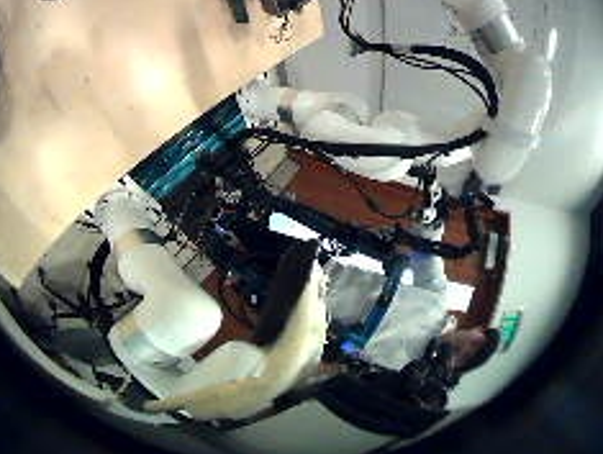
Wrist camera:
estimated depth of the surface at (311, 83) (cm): 113.8
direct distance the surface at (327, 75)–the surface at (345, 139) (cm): 111.5
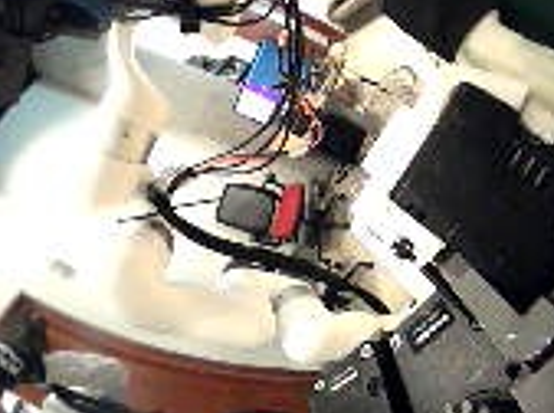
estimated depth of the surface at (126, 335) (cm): 125.0
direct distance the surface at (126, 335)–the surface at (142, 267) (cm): 140.1
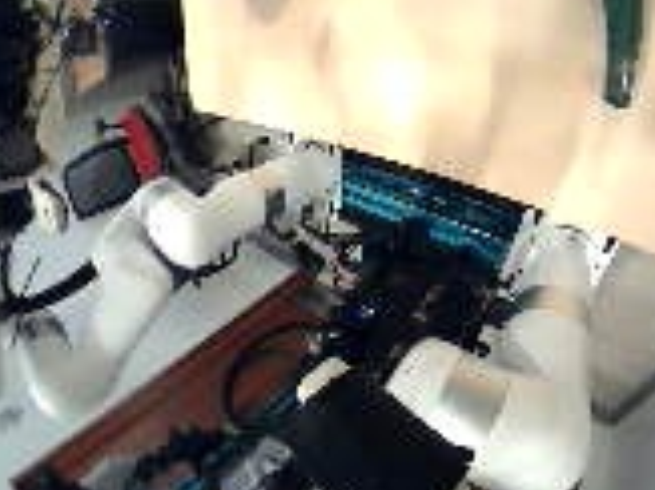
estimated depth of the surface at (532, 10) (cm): 21.1
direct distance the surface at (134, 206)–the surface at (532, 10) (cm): 58.1
